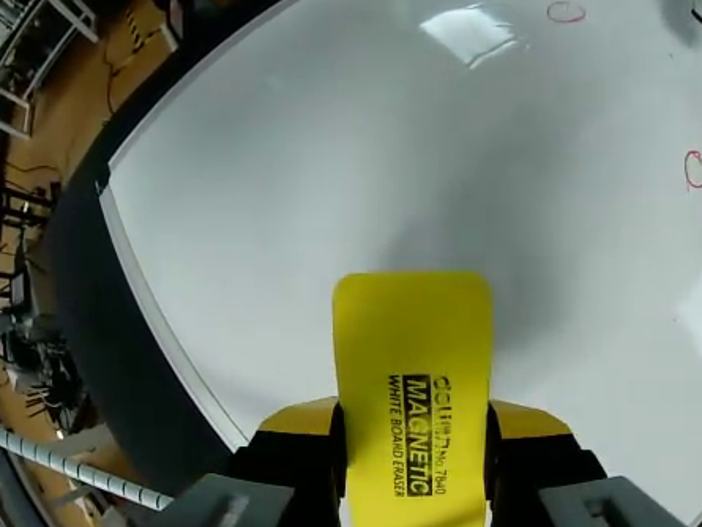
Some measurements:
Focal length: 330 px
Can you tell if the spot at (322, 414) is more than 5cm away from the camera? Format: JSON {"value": true}
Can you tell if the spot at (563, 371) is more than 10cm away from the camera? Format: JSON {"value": true}
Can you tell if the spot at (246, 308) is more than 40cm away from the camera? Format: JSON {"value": false}
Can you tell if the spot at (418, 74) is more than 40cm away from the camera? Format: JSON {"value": false}
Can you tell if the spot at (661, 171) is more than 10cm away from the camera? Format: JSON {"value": true}
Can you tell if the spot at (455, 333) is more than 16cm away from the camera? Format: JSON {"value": false}
